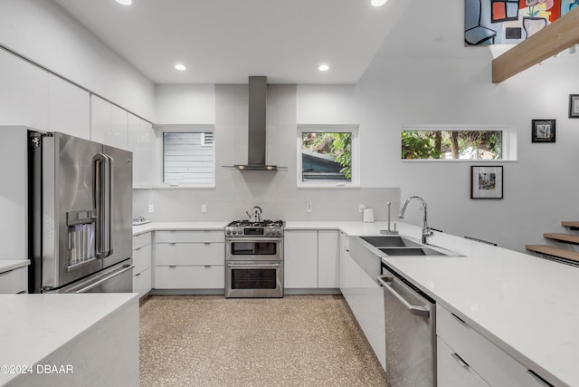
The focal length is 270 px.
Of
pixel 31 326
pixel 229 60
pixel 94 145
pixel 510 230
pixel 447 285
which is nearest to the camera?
pixel 31 326

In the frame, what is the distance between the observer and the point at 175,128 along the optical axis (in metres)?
3.81

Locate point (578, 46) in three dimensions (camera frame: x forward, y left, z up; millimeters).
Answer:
(3244, -3510, 1780)

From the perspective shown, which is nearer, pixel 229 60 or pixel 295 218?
pixel 229 60

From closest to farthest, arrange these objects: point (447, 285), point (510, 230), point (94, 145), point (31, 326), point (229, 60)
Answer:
1. point (31, 326)
2. point (447, 285)
3. point (94, 145)
4. point (229, 60)
5. point (510, 230)

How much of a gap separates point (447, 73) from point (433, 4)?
850mm

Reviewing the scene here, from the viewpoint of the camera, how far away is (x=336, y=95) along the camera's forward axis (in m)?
3.64

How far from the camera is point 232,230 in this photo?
10.4 feet

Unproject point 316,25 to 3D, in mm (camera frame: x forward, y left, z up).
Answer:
(2328, -233, 1459)

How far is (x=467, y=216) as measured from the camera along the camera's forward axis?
11.8ft

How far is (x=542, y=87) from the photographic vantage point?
139 inches

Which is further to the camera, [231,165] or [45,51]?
[231,165]

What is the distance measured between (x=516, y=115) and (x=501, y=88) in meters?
0.41

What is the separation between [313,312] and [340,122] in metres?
2.40

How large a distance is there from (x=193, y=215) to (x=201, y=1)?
2.51 m

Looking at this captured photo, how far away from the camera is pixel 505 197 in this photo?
11.7 feet

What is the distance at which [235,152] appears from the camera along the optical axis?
3699 millimetres

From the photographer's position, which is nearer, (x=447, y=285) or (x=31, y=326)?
(x=31, y=326)

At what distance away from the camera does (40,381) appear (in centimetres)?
62

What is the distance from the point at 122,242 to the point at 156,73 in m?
2.18

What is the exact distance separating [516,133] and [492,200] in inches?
37.0

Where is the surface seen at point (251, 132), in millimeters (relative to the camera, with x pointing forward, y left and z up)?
(3453, 497, 783)

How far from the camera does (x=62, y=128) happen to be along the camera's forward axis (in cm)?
211
